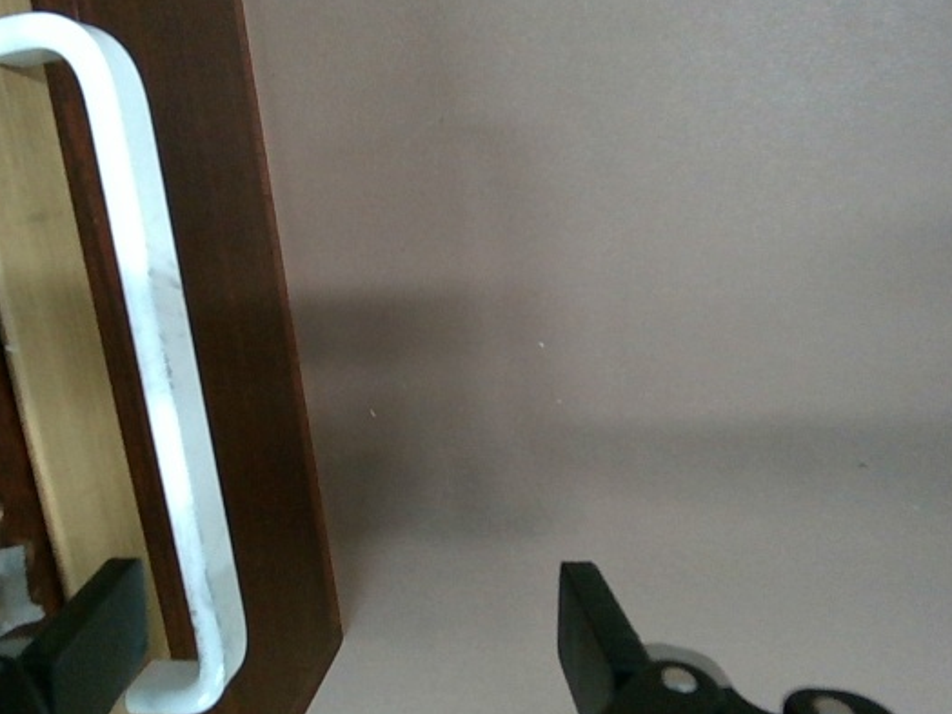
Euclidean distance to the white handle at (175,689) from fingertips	1.9 in
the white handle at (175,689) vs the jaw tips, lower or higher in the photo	lower
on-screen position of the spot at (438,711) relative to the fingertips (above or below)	below
